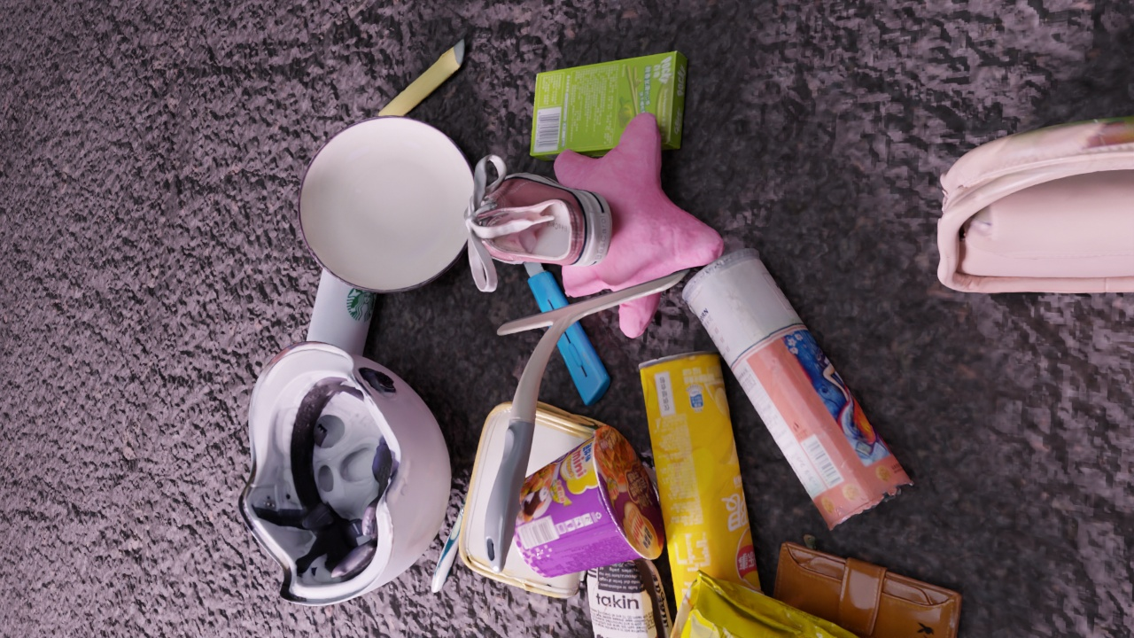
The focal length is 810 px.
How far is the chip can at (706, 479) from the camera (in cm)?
66.2
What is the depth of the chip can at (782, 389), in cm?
62.6
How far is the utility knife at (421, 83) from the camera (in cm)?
92.1
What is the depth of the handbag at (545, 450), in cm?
75.0
